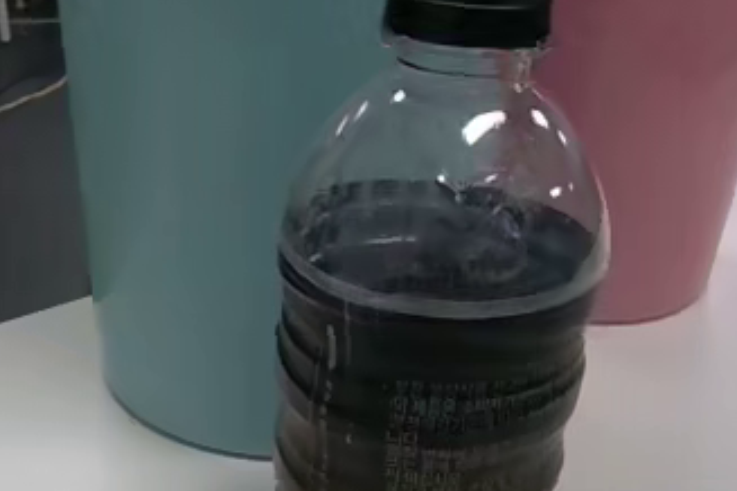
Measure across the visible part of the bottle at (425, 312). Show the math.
True size: about 6.4 cm
Opposite edges: (280, 281), (584, 347)
Apparent size = sqrt((584 - 280)^2 + (347 - 281)^2) = 311 px
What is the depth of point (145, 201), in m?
0.27
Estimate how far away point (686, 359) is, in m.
0.39
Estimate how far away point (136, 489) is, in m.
0.30
